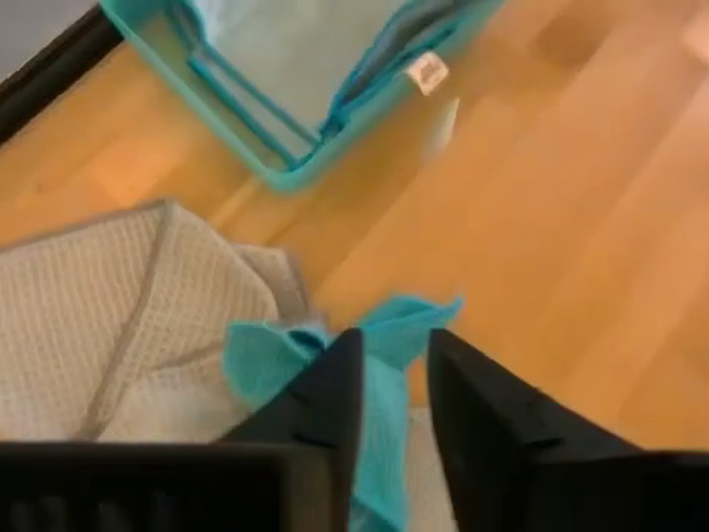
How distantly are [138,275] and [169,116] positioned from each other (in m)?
0.125

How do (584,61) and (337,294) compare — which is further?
(584,61)

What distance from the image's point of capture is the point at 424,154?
382 mm

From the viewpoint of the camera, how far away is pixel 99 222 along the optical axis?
34.0 centimetres

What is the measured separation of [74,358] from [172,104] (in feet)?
0.647

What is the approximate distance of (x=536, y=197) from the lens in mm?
387

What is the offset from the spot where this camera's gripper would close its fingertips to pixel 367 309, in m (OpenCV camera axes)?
(-0.001, 0.012, 0.243)

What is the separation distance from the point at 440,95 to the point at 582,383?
254mm

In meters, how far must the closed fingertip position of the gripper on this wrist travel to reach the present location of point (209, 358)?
0.245

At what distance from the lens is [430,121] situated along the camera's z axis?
388 mm

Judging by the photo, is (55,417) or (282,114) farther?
(282,114)

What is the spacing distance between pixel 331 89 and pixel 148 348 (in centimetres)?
23.7

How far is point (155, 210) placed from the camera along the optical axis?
340 millimetres

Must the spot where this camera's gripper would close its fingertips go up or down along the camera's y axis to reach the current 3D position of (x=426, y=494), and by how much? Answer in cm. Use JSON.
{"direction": "down", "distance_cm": 13.7}

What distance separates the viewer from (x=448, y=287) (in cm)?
36.4

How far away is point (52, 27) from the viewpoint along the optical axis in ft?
1.166

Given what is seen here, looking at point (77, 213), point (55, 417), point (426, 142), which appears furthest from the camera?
point (426, 142)

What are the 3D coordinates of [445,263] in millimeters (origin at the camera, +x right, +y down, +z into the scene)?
(70, -2, 367)

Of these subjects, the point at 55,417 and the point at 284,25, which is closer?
the point at 55,417

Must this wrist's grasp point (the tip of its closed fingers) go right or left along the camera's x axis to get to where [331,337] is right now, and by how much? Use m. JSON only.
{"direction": "left", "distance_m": 0.026}

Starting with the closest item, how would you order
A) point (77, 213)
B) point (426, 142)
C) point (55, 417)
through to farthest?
point (55, 417) < point (77, 213) < point (426, 142)

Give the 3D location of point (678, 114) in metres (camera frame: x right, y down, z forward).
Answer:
(0.286, -0.134, 0.419)

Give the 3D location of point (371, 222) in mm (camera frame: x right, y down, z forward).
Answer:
(13, -33, 366)

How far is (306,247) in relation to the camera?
35.6 cm

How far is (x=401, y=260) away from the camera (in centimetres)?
36.3

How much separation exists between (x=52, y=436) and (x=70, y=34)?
0.942 ft

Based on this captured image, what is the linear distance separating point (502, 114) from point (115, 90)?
30.7 centimetres
